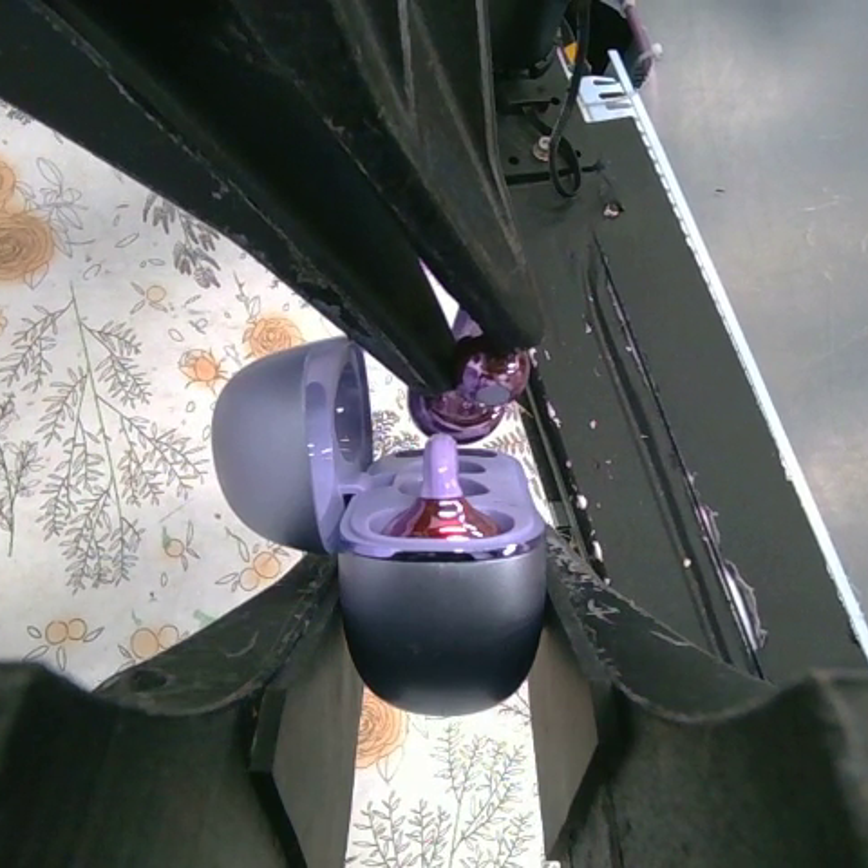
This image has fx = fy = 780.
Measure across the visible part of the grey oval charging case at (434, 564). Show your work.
Real size ≈ 5.4 cm
Edges: (274, 353), (521, 678)
Size in the image = √((521 − 274)² + (678 − 353)²) = 408 px
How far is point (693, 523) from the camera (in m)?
0.400
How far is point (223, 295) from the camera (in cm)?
39.9
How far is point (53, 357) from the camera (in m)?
0.372
